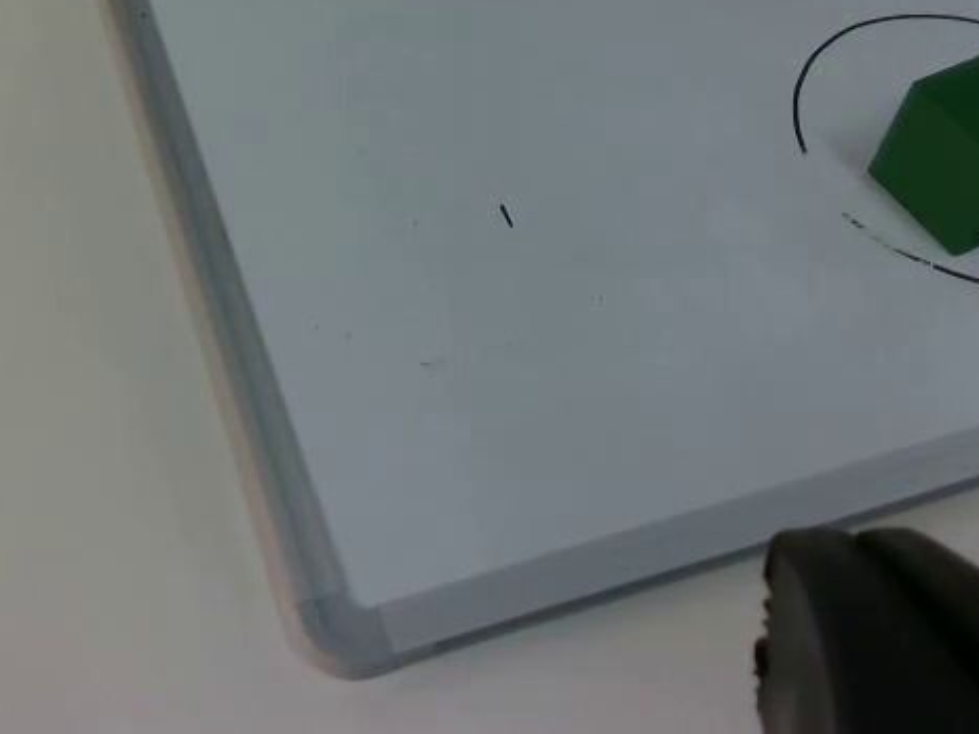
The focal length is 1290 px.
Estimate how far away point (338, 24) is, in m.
0.58
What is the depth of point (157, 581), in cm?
41.0
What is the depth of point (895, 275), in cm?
48.7
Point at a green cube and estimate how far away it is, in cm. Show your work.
Location: (942, 161)
Edge pixels: (939, 72), (939, 243)
Apparent size = 243 - 72 = 171 px
True size ≈ 6.5 cm
Distance from the camera = focal length × true size / apparent size = 1290 × 6.5 / 171 = 49.0 cm
